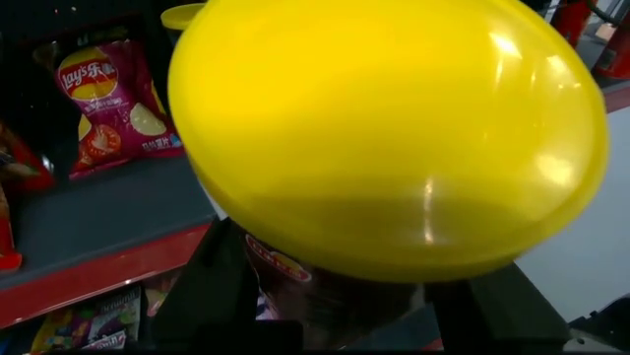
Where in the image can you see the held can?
(383,128)

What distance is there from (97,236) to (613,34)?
0.908 metres

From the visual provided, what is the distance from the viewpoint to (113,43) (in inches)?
17.85

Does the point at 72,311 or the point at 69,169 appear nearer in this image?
the point at 69,169

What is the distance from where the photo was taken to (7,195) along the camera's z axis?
0.448 m

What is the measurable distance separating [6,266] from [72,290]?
0.075m

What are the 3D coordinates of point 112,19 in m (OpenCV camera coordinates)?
(-0.302, -0.238, 0.468)

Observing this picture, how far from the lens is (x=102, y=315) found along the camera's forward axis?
0.720 m

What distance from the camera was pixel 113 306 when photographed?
2.412 feet

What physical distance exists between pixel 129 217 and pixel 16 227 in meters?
0.144

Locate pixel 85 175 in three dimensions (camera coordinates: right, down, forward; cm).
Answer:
(-34.6, -1.0, 47.2)

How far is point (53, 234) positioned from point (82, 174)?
114 millimetres

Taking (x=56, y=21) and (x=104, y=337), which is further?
(x=104, y=337)

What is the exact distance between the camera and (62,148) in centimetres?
49.2

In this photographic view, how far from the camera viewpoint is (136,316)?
710 millimetres

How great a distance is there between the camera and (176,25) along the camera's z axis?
1.036 ft

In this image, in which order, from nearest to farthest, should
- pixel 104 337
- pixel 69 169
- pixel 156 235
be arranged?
pixel 156 235 < pixel 69 169 < pixel 104 337

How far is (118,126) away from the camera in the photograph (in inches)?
17.51
